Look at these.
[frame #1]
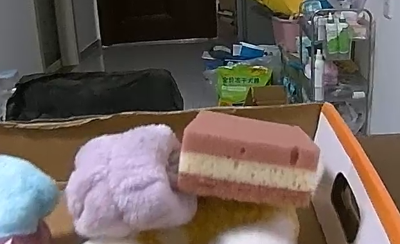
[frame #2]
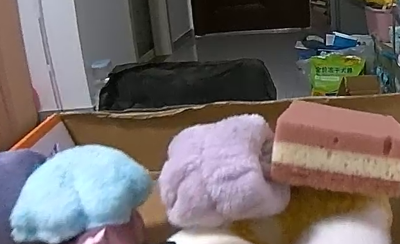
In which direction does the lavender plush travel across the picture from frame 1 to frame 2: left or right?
right

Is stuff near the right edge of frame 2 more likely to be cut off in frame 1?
no

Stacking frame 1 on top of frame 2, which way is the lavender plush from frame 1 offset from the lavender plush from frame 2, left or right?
left

